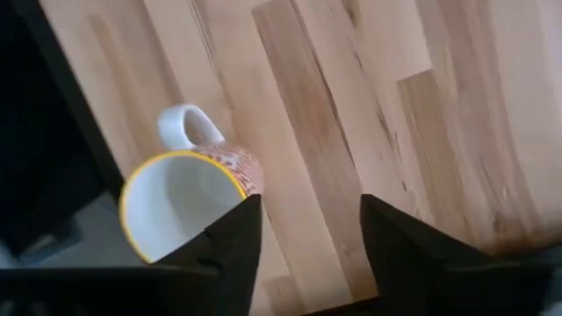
To centre the red-and-white patterned mug at [194, 181] in a zoomed-in view, which direction should the image itself be dragged, left or right?

right

Panning which way, right or left, would carry the red-and-white patterned mug at [194, 181] out of view before it ever reaches the centre?

right

